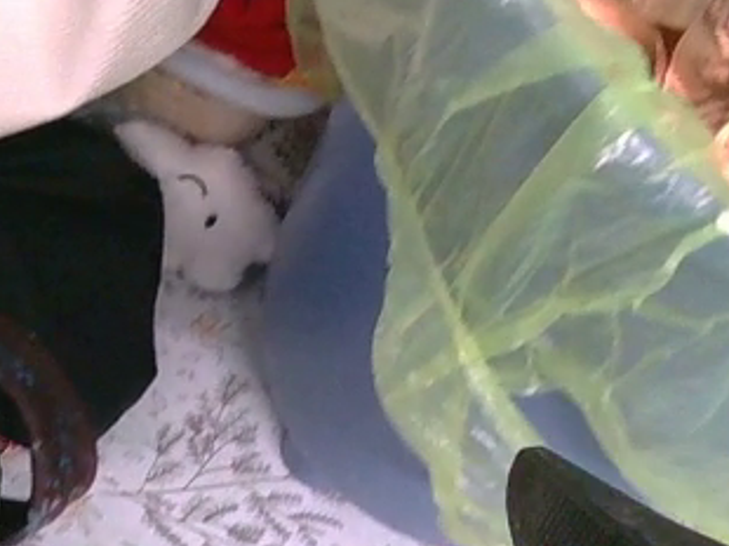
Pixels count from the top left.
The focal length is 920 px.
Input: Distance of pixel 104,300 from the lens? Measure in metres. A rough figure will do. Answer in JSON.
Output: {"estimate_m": 0.36}
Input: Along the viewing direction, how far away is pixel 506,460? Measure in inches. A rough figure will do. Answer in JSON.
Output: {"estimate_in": 9}
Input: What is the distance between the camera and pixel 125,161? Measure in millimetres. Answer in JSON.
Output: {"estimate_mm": 388}
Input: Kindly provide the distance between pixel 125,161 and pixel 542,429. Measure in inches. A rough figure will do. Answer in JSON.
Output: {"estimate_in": 9}
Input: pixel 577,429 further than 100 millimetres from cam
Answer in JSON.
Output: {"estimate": true}
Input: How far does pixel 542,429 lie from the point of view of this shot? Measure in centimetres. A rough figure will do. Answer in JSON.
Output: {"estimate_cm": 24}
